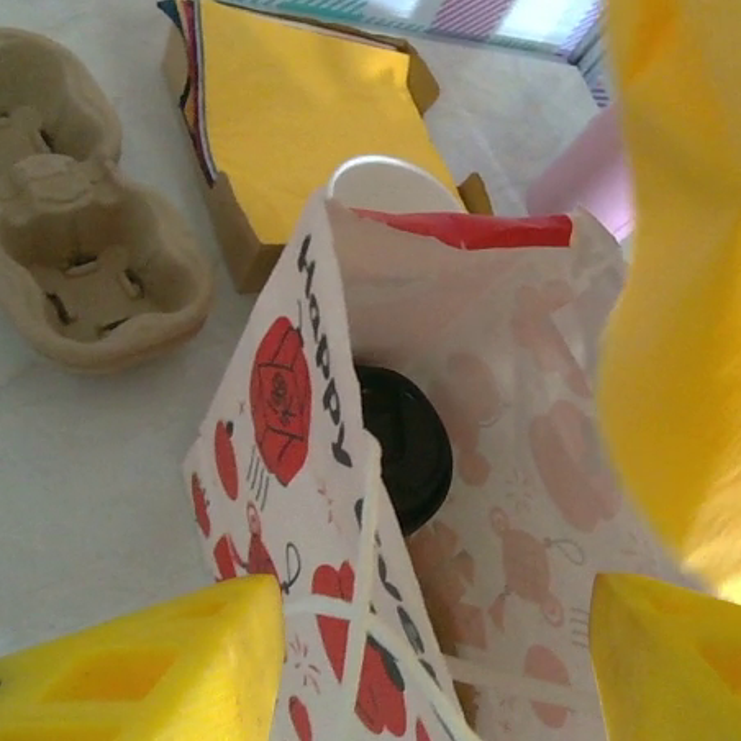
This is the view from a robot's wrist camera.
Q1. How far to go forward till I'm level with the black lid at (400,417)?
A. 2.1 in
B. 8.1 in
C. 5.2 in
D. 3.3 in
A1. B

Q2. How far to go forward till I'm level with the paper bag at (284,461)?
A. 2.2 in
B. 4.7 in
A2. B

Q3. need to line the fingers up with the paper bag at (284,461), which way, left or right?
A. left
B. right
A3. A

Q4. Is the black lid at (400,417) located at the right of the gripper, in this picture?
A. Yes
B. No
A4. B

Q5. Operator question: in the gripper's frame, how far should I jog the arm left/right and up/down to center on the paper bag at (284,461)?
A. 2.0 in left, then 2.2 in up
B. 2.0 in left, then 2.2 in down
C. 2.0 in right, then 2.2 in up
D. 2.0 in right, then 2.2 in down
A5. B

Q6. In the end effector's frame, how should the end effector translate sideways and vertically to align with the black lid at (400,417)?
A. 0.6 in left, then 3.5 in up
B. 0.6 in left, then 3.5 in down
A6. B

